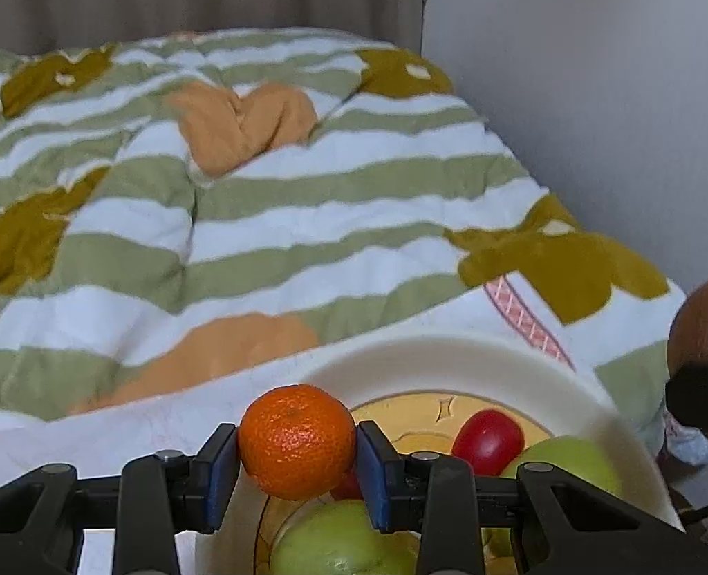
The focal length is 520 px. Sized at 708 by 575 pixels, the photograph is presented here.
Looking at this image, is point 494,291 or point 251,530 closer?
point 251,530

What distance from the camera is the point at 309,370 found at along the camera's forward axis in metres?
0.212

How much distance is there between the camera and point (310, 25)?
120.9cm

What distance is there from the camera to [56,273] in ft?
1.461

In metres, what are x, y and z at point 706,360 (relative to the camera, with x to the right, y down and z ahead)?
(0.101, 0.019, 0.121)

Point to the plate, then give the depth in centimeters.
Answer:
(444, 365), 23.9 centimeters

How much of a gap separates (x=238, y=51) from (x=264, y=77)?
0.151m

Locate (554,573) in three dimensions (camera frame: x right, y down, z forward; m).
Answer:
(0.030, 0.039, 0.061)

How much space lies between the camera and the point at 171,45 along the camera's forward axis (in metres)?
0.910

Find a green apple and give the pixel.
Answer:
(339,541)

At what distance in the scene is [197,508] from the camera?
0.323ft

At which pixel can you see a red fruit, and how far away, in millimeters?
[487,440], 207 millimeters

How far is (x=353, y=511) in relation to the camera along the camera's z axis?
15.9cm

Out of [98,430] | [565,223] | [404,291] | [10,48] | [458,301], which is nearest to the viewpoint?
[98,430]

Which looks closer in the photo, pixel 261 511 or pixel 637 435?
pixel 261 511

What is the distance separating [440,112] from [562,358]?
0.609 m

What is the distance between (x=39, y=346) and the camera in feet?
1.294

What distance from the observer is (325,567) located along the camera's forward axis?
14.2cm

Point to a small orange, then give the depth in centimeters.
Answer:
[296, 440], 13.3 centimeters

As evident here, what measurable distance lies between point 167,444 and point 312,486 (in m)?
0.118

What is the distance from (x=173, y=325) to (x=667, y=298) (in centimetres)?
49.3
